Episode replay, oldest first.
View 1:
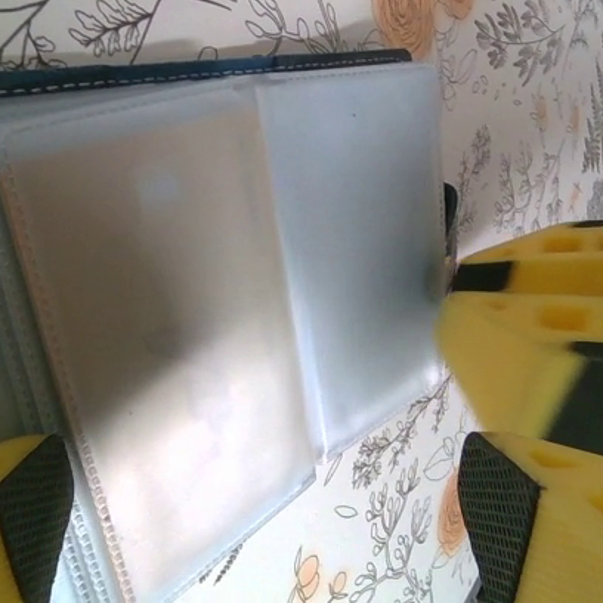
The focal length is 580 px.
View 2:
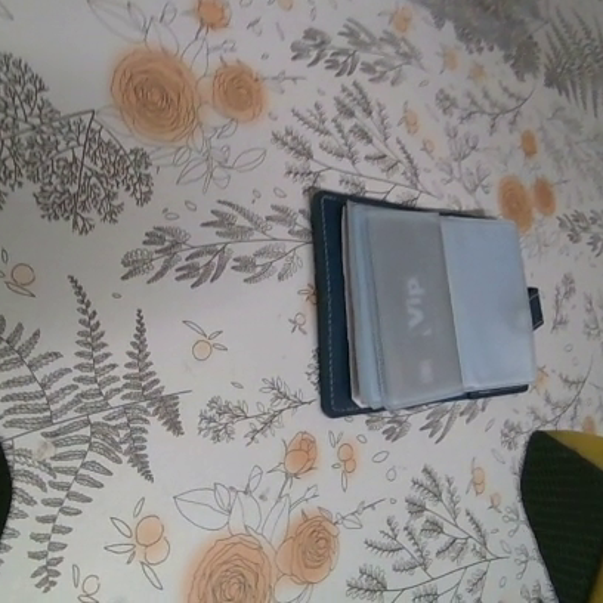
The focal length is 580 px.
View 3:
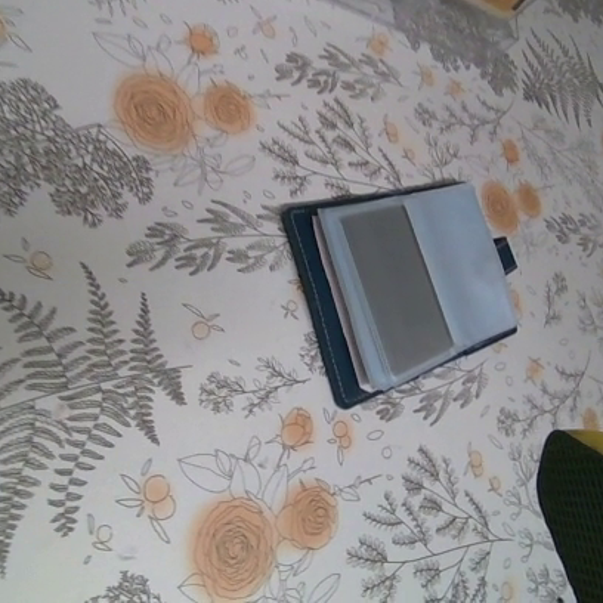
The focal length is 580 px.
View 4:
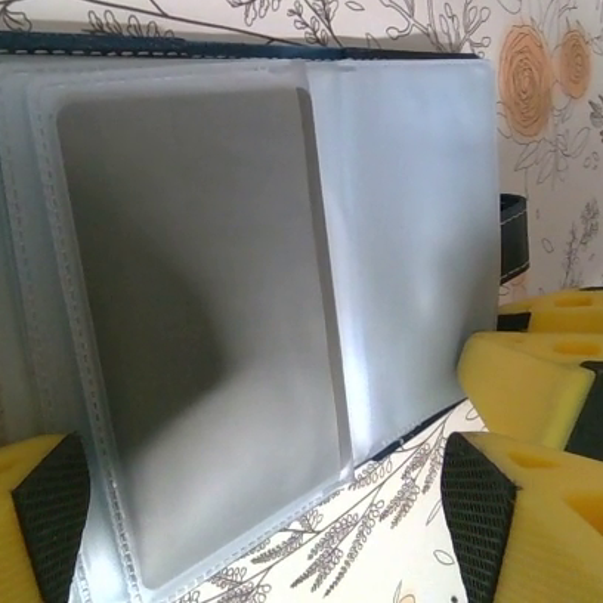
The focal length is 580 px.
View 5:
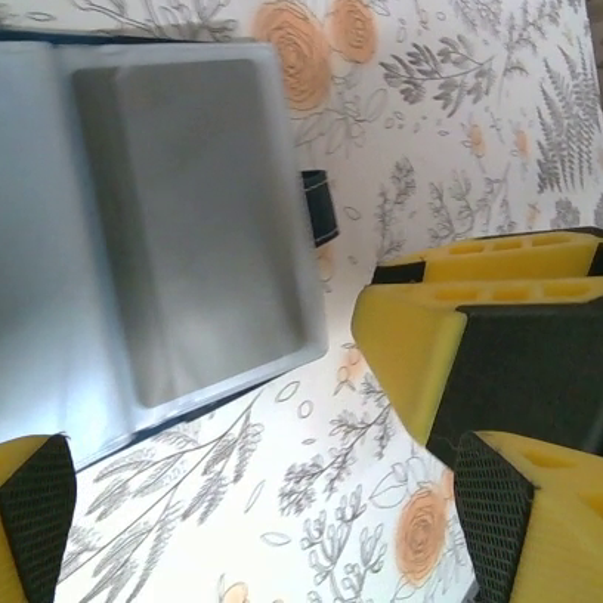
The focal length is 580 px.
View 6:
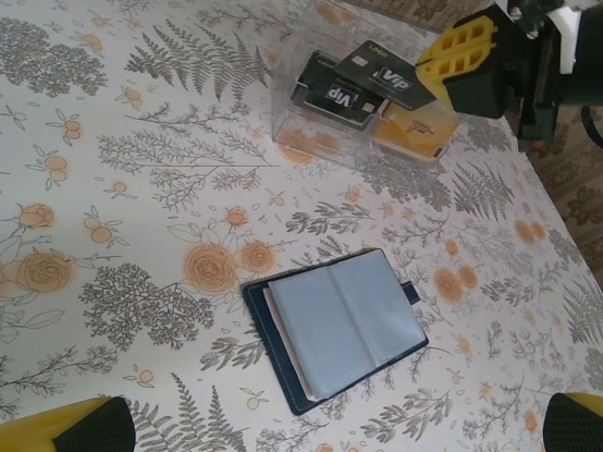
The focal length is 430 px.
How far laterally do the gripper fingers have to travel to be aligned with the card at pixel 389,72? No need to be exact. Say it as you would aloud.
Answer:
Right two inches
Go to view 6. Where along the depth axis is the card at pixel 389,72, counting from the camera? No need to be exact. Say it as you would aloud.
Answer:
Fourteen inches
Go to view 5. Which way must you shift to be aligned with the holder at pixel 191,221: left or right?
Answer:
Left
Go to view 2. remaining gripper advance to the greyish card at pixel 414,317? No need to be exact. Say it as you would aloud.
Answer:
Seven inches
